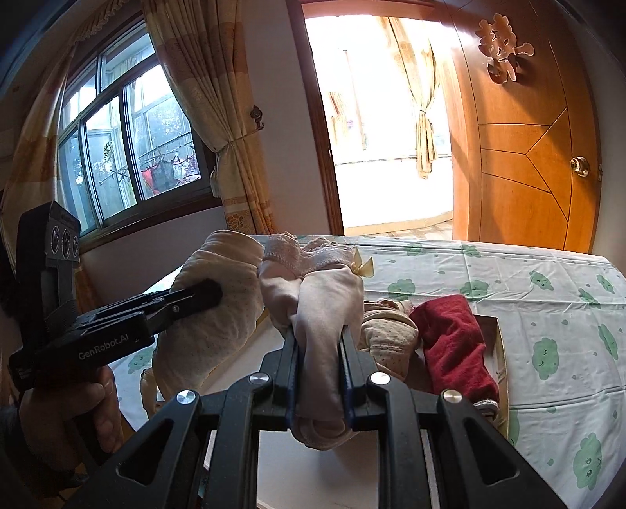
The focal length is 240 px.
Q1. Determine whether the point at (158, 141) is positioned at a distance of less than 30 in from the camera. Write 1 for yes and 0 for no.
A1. 0

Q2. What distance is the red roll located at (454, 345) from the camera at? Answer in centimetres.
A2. 17.6

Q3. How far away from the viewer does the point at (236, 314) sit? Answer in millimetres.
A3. 194

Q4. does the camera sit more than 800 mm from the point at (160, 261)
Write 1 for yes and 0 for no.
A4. 1

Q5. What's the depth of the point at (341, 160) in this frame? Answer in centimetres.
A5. 236.5

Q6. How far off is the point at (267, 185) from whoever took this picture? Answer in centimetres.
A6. 108.0

